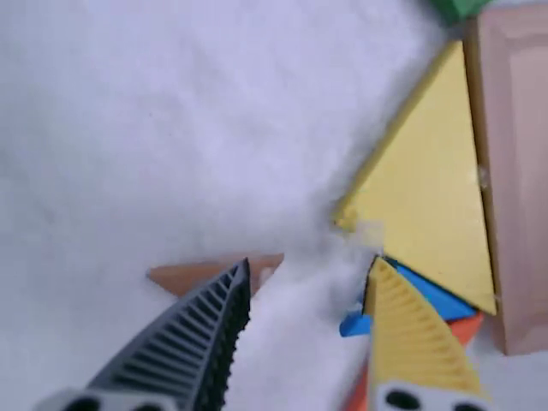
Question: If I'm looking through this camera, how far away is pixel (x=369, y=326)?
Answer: about 5.4 inches

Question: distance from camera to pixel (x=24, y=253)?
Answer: about 5.6 inches

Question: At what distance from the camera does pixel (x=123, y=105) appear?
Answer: about 5.1 inches

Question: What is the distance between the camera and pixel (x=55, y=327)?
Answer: about 5.8 inches

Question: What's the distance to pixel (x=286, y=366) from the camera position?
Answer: about 5.9 inches

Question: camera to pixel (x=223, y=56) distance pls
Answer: about 5.0 inches

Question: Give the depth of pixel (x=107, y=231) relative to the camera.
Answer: about 5.5 inches

